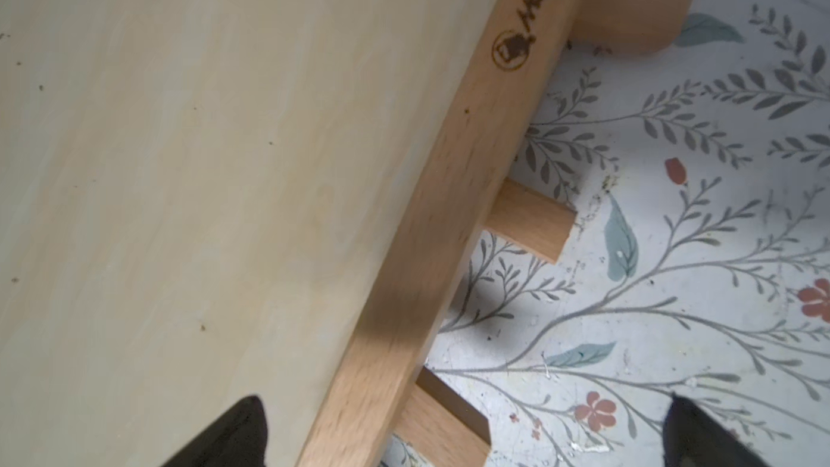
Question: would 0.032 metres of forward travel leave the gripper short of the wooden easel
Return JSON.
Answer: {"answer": true}

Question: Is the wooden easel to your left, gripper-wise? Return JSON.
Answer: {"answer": false}

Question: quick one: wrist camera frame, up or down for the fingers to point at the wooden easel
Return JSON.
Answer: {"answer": "up"}

